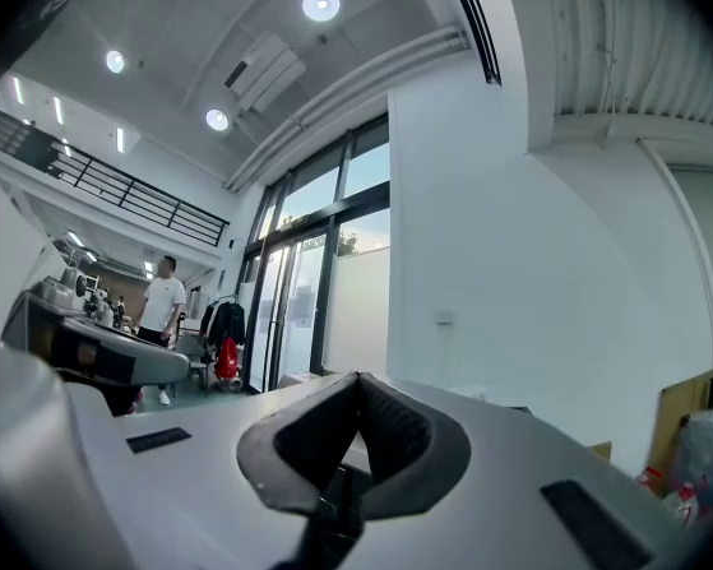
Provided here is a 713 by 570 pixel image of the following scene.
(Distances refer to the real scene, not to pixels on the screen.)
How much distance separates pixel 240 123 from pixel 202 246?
10.154 ft

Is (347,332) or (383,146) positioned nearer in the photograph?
(347,332)

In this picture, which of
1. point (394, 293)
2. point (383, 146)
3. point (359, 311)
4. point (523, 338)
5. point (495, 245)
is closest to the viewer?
point (523, 338)

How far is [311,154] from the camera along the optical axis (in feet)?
11.675

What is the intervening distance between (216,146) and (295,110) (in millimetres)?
2845

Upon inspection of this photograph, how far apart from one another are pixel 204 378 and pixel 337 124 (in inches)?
188.90

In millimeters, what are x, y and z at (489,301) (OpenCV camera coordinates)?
(754, 99, 967)

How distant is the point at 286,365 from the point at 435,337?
1939 mm

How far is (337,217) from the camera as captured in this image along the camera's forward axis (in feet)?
7.909

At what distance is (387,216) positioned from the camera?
2.007 metres

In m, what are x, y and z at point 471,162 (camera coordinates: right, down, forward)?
(0.892, -0.950, 1.207)

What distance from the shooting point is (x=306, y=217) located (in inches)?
107.36

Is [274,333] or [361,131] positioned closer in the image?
[274,333]

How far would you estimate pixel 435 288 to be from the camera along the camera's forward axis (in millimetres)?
1172

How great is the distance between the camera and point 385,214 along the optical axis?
6.648 ft

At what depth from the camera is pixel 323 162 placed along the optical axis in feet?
10.692

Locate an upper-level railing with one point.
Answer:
[146,194]

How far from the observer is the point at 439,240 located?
4.042 ft
